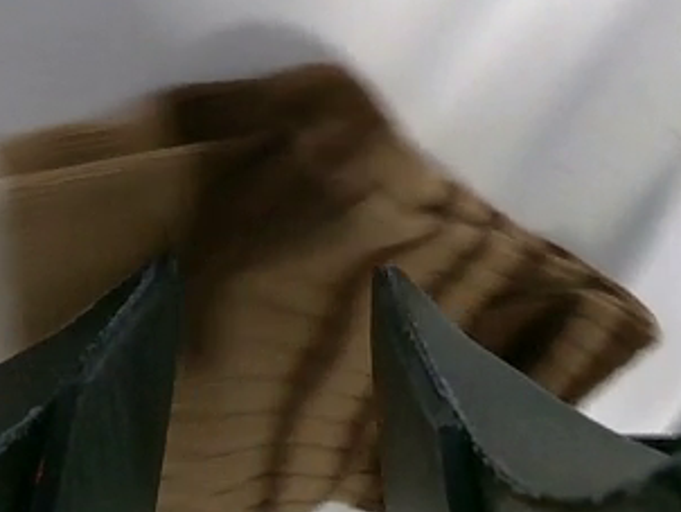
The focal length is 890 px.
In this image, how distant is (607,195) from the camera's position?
23.2 cm

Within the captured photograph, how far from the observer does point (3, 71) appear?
124 millimetres

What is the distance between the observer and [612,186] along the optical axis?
232 mm

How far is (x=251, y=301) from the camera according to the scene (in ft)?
0.56

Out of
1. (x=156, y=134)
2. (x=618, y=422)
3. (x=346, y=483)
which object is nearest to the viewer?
(x=156, y=134)

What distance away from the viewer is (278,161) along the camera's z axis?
15.7 cm

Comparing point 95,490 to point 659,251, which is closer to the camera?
point 95,490

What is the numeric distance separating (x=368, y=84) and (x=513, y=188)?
0.06 m

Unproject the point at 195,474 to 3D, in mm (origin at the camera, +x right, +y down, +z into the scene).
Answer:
(-31, 45, 188)

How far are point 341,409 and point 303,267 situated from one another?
0.04 meters

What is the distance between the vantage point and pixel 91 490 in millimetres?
93

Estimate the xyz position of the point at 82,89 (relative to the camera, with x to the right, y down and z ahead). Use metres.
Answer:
(-0.040, -0.026, 0.132)

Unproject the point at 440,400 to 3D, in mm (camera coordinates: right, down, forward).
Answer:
(10, 14, 89)

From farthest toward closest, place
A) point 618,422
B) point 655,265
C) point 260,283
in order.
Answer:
point 618,422, point 655,265, point 260,283

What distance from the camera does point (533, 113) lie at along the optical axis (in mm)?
198

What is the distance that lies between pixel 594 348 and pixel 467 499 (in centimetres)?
18.8

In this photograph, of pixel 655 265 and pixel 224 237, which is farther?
pixel 655 265

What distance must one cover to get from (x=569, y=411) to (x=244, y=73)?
8.4 centimetres

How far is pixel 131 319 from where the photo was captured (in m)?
0.11

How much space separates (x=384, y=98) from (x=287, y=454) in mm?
83

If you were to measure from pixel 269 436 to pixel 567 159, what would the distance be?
0.314 ft

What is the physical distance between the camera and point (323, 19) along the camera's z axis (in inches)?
5.96

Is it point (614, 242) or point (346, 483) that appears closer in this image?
point (346, 483)
